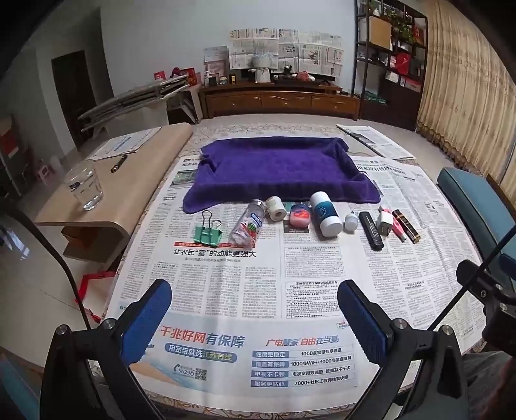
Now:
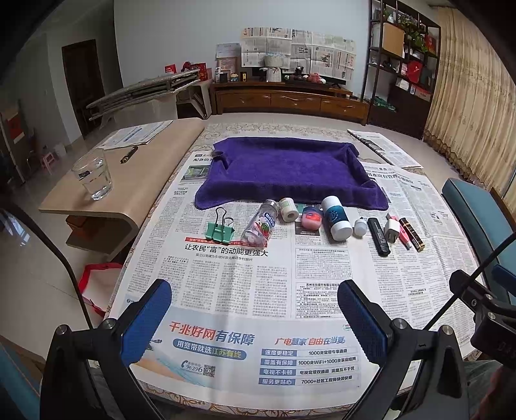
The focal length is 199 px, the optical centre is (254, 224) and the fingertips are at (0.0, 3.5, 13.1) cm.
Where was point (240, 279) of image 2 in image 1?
[228, 281]
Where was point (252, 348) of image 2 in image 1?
[242, 351]
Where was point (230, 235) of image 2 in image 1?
[218, 238]
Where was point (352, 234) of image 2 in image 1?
[342, 229]
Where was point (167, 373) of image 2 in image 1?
[160, 378]
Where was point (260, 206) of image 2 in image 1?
[247, 207]
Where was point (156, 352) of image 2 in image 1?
[149, 357]
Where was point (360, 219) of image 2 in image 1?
[351, 214]
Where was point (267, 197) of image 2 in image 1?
[254, 197]
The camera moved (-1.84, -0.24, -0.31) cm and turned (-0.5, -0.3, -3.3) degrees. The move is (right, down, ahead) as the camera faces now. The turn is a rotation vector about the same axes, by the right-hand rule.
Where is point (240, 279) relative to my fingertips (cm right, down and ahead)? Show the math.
Same point in image 1: (228, 281)
Lens distortion: small
With the camera's turn undone = (228, 281) rotated by (0.5, 0.3, 3.3) degrees = (226, 278)
Disparity in x = 226 - 240 = -14 px
Pixels from centre = 226 - 254 = -28 px
Depth = (focal length × move right - pixels from centre × move ahead) / disparity = (199 × (-1.84) - (-28) × (-0.31)) / (-14) = (-366.16 - 8.68) / (-14) = -374.84 / (-14) = 26.8 cm
Right of the camera = (x - centre x) × depth / focal length = (240 - 254) × 26.8 / 199 = -1.9 cm
Down from the camera = (y - centre y) × depth / focal length = (279 - 224) × 26.8 / 199 = 7.4 cm
From the fingertips = (right, down, depth) - fingertips = (-1.9, 7.4, 26.8) - (0.0, 3.5, 13.1) = (-1.9, 3.9, 13.7) cm
Would the fingertips close on that exact spot? no
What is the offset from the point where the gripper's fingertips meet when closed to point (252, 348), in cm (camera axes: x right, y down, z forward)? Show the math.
Same point in image 1: (242, 351)
Lens distortion: too large to triangulate
Depth ≈ 20.6 cm
Right of the camera ≈ -0.3 cm
Down from the camera ≈ 14.9 cm
From the fingertips = (right, down, depth) - fingertips = (-0.3, 14.9, 20.6) - (0.0, 3.5, 13.1) = (-0.3, 11.4, 7.5) cm
Would the fingertips close on that exact spot? no
